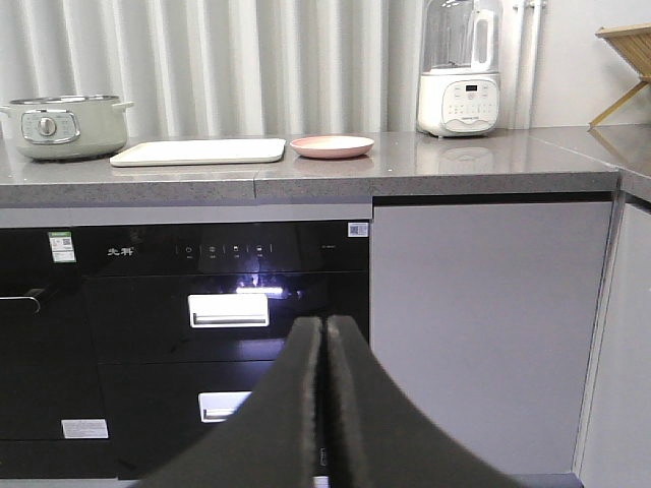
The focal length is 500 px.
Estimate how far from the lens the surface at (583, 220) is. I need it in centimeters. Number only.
98.7
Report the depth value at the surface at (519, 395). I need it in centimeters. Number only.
112.9
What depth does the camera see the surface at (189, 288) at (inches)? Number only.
41.4
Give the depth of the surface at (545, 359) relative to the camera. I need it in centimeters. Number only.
109.6
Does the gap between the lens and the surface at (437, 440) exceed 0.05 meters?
Yes
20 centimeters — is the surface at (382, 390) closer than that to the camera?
Yes
